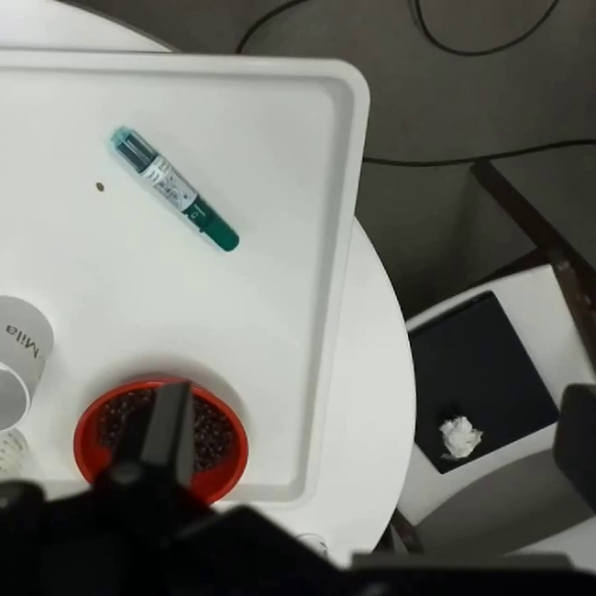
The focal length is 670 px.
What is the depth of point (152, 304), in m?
0.61
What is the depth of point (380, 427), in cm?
69.0
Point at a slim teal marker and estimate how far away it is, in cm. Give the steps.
Pixel: (152, 166)
Opposite edges: (115, 133), (238, 245)
Apparent size = √((238 - 115)² + (245 - 133)²) = 166 px
Physical size ≈ 13.2 cm
Distance from the camera = focal length · physical size / apparent size = 670 · 13.2 / 166 = 53.3 cm
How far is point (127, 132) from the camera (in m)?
0.52
